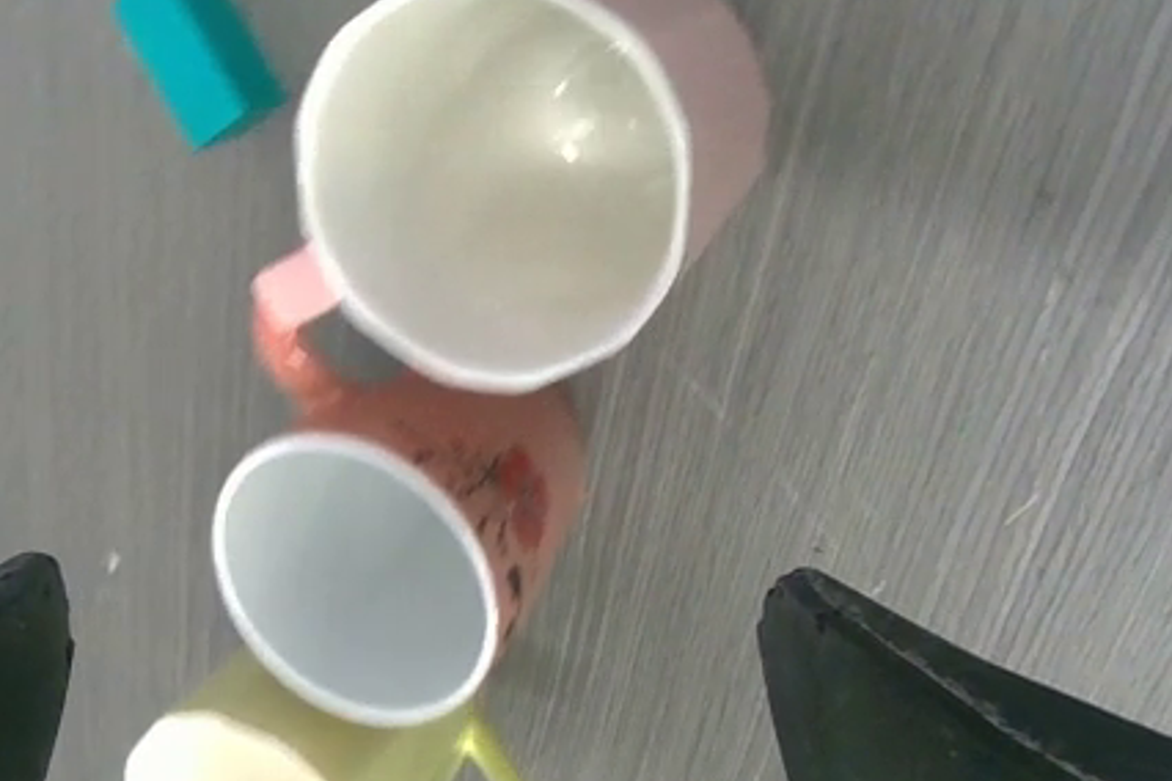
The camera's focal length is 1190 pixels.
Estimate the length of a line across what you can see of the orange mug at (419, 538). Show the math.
True size ≈ 8.0 cm
Edge pixels: (249, 457), (537, 594)
Apparent size = √((537 − 249)² + (594 − 457)²) = 319 px
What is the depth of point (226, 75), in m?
0.35
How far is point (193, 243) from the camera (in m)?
0.41
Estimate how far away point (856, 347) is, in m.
0.33
